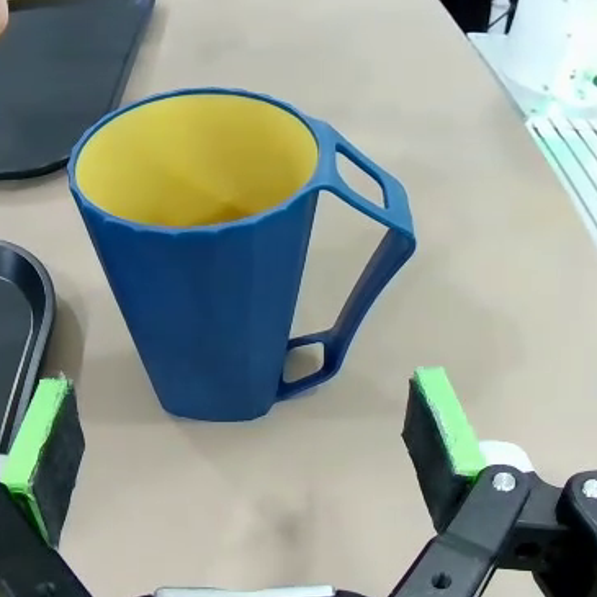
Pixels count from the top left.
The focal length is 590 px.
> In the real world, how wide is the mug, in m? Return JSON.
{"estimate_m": 0.099}
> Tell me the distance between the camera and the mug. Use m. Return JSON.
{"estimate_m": 0.161}
